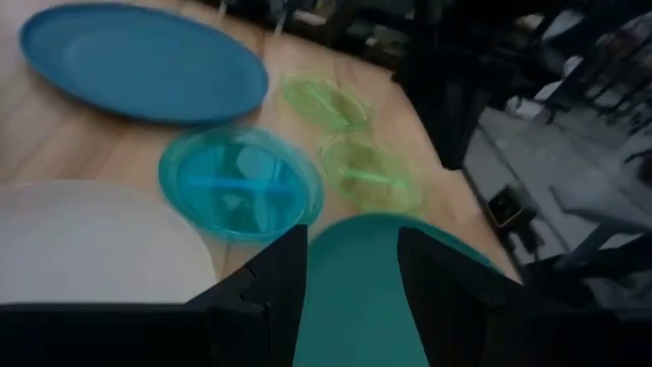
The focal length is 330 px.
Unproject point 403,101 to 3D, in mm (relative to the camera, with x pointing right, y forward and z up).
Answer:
(150, 655, 170)

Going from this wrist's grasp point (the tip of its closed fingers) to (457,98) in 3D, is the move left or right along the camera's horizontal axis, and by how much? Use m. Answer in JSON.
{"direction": "right", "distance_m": 0.079}

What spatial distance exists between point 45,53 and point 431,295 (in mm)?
446

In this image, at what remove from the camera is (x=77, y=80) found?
339mm

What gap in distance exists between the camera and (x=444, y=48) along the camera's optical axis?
8.41 inches

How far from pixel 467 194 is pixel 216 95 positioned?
374 mm

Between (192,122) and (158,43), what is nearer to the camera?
(192,122)

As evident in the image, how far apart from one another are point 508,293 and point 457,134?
0.182m

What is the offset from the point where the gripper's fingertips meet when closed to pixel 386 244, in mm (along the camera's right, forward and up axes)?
(47, 211, -36)

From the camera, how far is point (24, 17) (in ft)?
1.265

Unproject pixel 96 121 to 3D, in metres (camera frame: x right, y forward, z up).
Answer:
(-0.222, 0.313, 0.062)

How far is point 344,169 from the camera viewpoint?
411 millimetres

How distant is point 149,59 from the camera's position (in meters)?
0.414

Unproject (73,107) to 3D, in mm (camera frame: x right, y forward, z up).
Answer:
(-245, 314, 76)

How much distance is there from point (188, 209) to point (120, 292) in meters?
0.085

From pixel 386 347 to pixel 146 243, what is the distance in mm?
198

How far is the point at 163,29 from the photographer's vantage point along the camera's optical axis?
47.7cm

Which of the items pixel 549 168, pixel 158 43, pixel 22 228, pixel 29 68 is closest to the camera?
pixel 22 228

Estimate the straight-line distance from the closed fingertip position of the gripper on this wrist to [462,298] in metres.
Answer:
0.046

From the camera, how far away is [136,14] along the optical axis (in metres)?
0.467

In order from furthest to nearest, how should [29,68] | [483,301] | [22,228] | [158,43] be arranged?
[158,43] → [29,68] → [22,228] → [483,301]

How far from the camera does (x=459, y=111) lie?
0.228m

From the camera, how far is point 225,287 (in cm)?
6.4

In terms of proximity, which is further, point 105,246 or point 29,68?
point 29,68

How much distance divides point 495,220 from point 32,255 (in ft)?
1.544

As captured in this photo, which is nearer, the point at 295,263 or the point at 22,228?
the point at 295,263

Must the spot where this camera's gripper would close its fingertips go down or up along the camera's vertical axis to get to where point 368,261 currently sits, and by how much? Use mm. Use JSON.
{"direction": "down", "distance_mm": 49}
